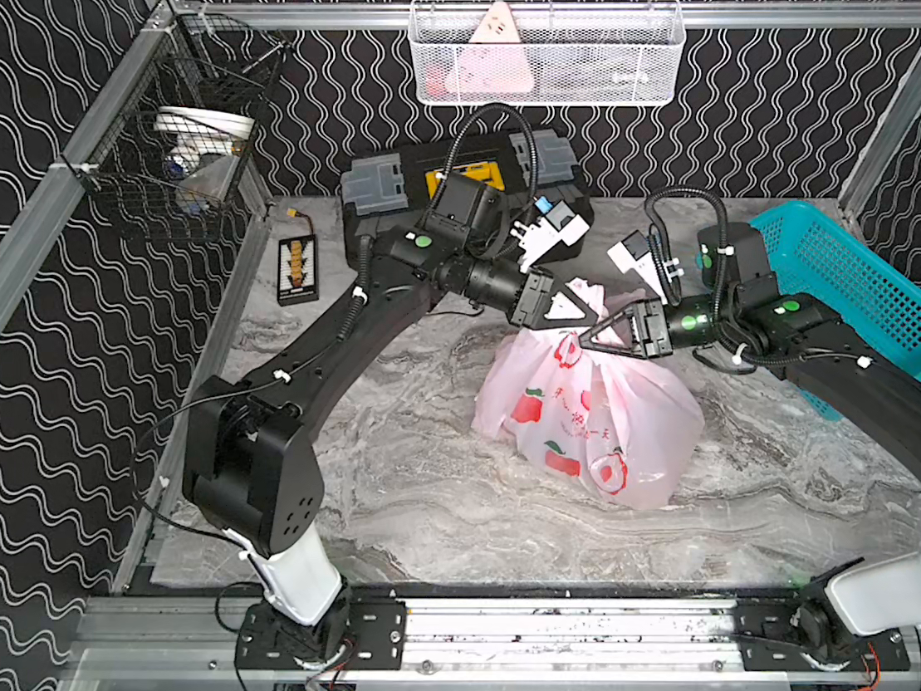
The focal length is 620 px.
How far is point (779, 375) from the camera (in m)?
0.598
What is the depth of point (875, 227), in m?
1.194
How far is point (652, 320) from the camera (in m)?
0.672
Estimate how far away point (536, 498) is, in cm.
87.1
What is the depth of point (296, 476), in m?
0.462
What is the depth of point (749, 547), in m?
0.828
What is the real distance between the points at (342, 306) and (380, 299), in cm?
3.3
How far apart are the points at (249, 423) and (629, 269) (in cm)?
42.6
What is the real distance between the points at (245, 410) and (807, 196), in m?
1.147
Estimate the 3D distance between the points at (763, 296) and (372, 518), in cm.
59.6
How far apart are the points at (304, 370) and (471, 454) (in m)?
0.475
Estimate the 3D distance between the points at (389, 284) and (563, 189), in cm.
50.0
